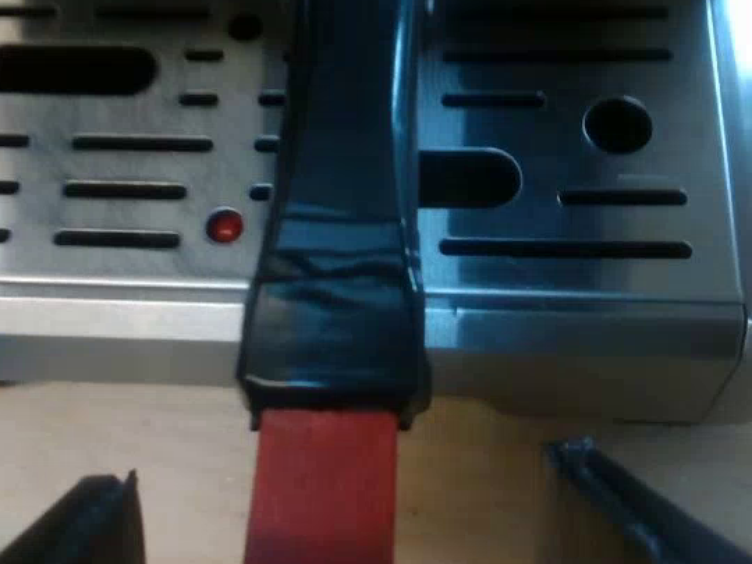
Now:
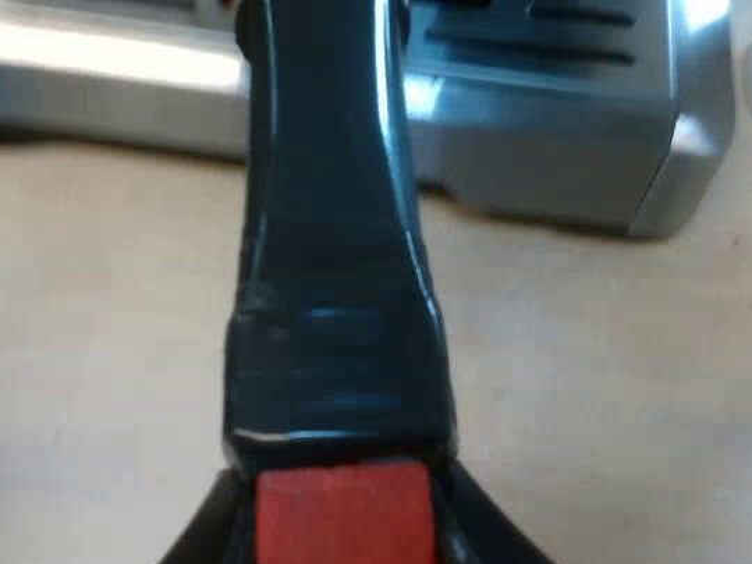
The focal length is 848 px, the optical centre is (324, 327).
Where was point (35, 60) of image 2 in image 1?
[8, 335]
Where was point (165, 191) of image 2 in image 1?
[172, 415]
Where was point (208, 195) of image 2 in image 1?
[219, 414]
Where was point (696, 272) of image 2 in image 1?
out of view
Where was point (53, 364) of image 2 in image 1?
out of view
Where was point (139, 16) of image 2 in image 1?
[117, 265]
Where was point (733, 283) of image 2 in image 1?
out of view
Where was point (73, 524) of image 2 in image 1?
out of view
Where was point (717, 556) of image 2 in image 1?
out of view
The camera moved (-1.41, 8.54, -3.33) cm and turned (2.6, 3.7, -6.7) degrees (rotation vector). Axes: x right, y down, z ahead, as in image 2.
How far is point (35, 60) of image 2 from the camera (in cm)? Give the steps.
In image 1: (8, 335)
Lens distortion: small
With the camera's turn undone = (8, 335) rotated by (-2.6, -3.7, 6.7) degrees = (-57, 333)
Parallax in y = 333 - 60 = 273 px
Pixels from centre = 333 - 327 = 6 px
Depth = (focal length × move down - pixels from centre × move ahead) / parallax = (848 × 8.54 - 6 × (-3.33)) / 273 = (7241.92 - (-19.98)) / 273 = 7261.9 / 273 = 26.6 cm
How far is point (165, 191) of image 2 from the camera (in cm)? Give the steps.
In image 1: (172, 415)
Lens distortion: small
With the camera's turn undone = (172, 415) rotated by (-2.6, -3.7, 6.7) degrees = (102, 434)
Parallax in y = 434 - 191 = 243 px
Pixels from centre = 434 - 327 = 107 px
Depth = (focal length × move down - pixels from centre × move ahead) / parallax = (848 × 8.54 - 107 × (-3.33)) / 243 = (7241.92 - (-356.31)) / 243 = 7598.23 / 243 = 31.3 cm
